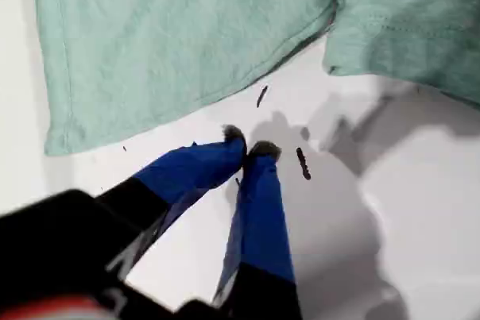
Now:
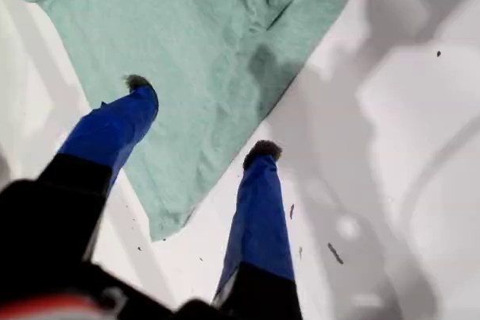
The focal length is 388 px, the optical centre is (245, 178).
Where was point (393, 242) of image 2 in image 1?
[395, 165]
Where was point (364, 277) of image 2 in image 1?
[336, 210]
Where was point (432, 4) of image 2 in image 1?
out of view
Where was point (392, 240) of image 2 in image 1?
[394, 161]
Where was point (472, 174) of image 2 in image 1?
out of view
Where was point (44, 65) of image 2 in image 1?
out of view
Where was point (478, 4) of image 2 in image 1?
out of view
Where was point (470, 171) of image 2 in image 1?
out of view
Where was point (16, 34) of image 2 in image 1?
out of view
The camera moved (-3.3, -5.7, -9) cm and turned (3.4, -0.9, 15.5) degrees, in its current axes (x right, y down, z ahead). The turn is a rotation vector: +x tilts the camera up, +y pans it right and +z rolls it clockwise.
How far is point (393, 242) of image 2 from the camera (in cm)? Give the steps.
Match in image 1: (395, 165)
Lens distortion: small
Corrected for the turn = (395, 165) rotated by (-3.4, 0.9, -15.5) degrees = (396, 147)
Disparity in y = 147 - 242 = -95 px
Pixels from centre = 147 - 178 = -31 px
Depth = (focal length × move down - pixels from centre × move ahead) / disparity = (388 × (-5.7) - (-31) × (-9)) / (-95) = (-2211.6 - 279) / (-95) = -2490.6 / (-95) = 26.2 cm
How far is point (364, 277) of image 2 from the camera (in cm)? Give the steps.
Match in image 1: (336, 210)
Lens distortion: small
Corrected for the turn = (336, 210) rotated by (-3.4, 0.9, -15.5) degrees = (351, 207)
Disparity in y = 207 - 277 = -70 px
Pixels from centre = 207 - 178 = 29 px
Depth = (focal length × move down - pixels from centre × move ahead) / disparity = (388 × (-5.7) - 29 × (-9)) / (-70) = (-2211.6 - (-261)) / (-70) = -1950.6 / (-70) = 27.9 cm
